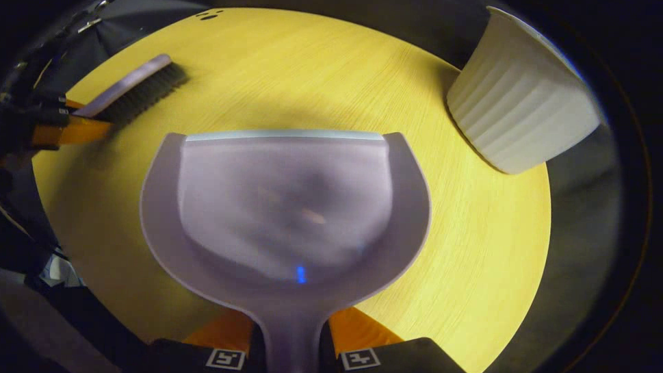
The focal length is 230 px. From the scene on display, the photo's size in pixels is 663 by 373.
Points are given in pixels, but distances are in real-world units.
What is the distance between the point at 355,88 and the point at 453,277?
26.3 centimetres

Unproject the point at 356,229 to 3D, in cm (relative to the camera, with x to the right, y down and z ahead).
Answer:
(2.1, 3.8, 16.8)

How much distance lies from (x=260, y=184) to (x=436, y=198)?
0.562ft

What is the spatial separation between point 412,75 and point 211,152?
0.31 metres

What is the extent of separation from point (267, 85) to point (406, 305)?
0.984 ft

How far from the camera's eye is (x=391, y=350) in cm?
6.4

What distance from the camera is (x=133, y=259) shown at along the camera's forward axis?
12.6 centimetres

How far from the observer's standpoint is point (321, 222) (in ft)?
0.55

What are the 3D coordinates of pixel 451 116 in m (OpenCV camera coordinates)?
(0.178, -0.115, 0.268)

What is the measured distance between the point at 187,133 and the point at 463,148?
1.079 ft

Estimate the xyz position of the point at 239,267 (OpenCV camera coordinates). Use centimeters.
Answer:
(-6.7, 6.8, 14.0)

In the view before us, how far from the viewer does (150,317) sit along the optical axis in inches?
4.33

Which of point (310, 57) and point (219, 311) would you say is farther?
point (310, 57)

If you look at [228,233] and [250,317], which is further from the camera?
[228,233]

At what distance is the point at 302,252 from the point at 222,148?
0.12 meters

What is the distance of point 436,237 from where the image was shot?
0.19 m

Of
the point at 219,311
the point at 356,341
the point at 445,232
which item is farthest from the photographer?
the point at 445,232

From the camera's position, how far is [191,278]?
0.332 ft

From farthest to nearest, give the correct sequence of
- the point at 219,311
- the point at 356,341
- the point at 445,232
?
the point at 445,232 > the point at 219,311 > the point at 356,341

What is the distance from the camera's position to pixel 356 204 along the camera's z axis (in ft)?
0.57

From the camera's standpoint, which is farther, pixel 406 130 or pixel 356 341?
pixel 406 130

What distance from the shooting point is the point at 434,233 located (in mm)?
194

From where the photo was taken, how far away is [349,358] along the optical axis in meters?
0.06
